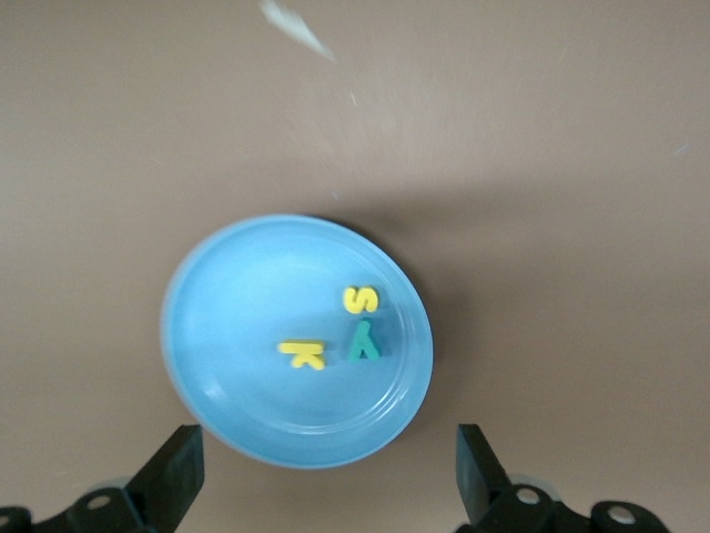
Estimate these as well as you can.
Checking: how far is the blue plate at column 264, row 283 from my camera right now? (Unit: meters) A rough figure will do. Reply in plain English.
=> Its depth is about 0.32 m.
If I wanted my jaws lined up with the blue plate at column 264, row 283, how far would I slide sideways? (Unit: meters) A rough figure will do. Reply in plain English.
=> Roughly 0.06 m left.
For the gripper to line up with the blue plate at column 264, row 283, what vertical move in the end effector's frame is needed? (Unit: meters) A rough figure will do. Reply in plain English.
=> Around 0.04 m up, I think.
